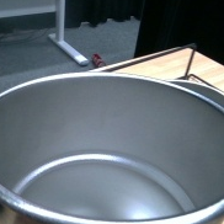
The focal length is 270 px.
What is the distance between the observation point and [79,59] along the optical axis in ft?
5.711

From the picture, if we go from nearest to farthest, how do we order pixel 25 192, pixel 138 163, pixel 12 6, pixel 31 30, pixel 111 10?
1. pixel 25 192
2. pixel 138 163
3. pixel 12 6
4. pixel 31 30
5. pixel 111 10

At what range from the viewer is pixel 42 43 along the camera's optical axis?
1910 mm

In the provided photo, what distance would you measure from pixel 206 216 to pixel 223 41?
4.133ft

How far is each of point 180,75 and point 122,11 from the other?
211.2 centimetres

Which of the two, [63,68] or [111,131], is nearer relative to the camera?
[111,131]

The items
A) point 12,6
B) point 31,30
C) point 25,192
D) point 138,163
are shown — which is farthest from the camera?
point 31,30

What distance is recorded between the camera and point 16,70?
1.590 meters

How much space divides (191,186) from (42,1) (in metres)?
1.828

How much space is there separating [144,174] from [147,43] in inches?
57.63

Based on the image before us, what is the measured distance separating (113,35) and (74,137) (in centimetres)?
220.8

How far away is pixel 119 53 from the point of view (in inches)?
78.22

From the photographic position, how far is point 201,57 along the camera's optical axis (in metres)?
0.597

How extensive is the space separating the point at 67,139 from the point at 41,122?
0.70 inches

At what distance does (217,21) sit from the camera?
3.987ft

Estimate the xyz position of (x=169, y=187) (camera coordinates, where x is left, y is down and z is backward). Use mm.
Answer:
(-22, 30, -111)

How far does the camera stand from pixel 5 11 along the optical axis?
1.585 meters

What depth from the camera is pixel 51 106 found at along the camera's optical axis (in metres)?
0.108

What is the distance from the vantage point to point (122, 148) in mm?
127

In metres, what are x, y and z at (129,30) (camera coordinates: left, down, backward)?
(-0.143, -0.704, -2.353)

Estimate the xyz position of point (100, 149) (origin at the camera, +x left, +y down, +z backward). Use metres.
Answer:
(0.006, 0.018, -0.129)

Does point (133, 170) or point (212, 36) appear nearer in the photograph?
point (133, 170)
